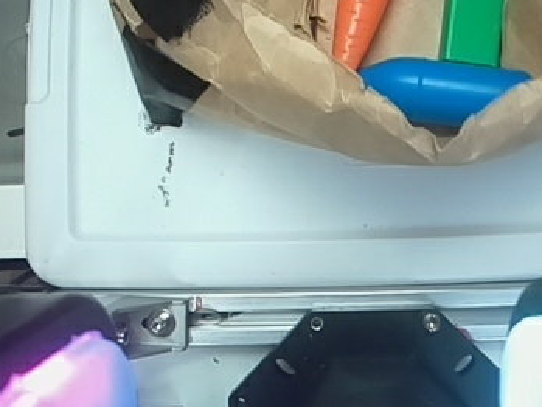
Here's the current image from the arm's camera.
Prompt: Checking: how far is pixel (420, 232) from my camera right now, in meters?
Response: 0.279 m

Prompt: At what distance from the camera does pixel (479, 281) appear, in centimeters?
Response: 27.7 cm

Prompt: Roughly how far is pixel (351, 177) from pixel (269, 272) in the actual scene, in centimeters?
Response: 6.9 cm

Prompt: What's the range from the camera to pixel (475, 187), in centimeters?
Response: 27.5 cm

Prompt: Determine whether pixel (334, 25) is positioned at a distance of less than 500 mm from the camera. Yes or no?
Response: yes

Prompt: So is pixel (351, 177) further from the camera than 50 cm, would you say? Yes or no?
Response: no

